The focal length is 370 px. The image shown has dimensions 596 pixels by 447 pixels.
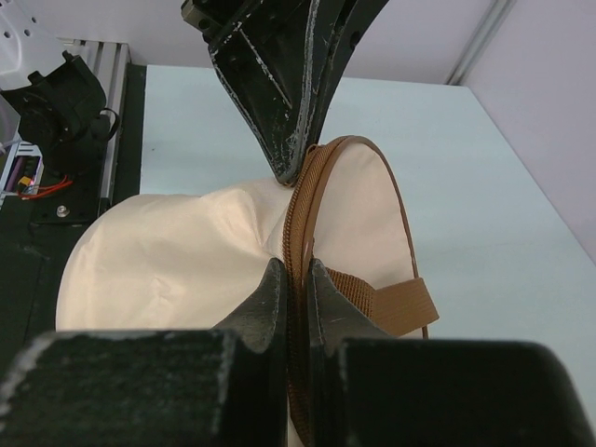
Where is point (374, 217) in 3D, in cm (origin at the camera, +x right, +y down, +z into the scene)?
(4.5, -0.5, 22.7)

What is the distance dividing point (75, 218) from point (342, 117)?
0.469 m

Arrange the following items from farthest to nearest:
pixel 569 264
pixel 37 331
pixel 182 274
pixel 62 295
1. pixel 569 264
2. pixel 37 331
3. pixel 62 295
4. pixel 182 274

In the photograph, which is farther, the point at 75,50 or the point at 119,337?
the point at 75,50

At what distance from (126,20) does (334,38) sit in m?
0.631

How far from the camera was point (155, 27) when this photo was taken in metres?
0.664

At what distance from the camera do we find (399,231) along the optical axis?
0.808 feet

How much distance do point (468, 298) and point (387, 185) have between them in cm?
34.1

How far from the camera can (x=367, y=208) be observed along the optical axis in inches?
8.73

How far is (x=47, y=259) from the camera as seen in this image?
1.353ft

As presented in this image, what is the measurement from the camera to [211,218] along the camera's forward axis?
6.57 inches

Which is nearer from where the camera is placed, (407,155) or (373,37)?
(407,155)

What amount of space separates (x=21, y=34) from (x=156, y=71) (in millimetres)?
327

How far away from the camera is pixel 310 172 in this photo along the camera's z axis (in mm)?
165

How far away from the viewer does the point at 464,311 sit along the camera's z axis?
0.491 meters

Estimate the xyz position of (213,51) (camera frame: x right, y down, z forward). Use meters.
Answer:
(-0.048, -0.094, 0.195)

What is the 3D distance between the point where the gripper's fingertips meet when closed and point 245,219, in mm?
34

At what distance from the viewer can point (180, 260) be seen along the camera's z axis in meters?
0.180

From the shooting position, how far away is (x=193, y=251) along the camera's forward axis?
175 mm

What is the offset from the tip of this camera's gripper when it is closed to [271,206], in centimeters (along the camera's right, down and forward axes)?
(-1.3, -2.6, 1.8)

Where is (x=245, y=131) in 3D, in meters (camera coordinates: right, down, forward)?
(-0.095, -0.158, 0.610)

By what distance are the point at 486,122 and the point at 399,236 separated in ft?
2.188

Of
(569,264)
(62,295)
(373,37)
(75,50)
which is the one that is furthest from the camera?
(373,37)

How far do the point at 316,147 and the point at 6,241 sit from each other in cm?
42.2

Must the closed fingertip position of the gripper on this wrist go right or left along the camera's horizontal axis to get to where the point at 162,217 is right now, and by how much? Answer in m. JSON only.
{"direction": "left", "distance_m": 0.069}

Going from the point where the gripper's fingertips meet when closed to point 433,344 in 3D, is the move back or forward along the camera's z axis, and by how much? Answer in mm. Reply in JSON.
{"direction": "back", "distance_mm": 115}

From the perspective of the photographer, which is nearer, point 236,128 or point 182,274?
point 182,274
